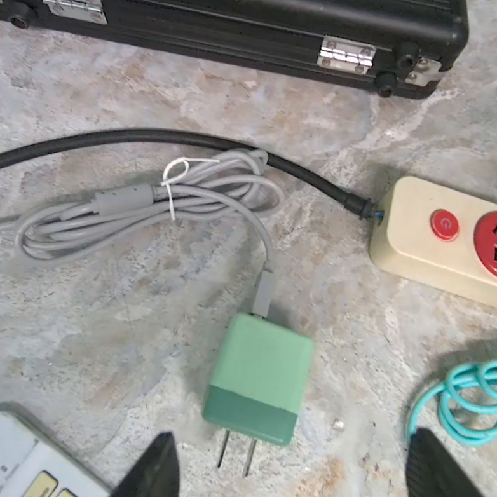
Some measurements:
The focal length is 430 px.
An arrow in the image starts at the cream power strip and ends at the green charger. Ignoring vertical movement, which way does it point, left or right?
Left
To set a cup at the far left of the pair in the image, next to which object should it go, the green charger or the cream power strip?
The green charger
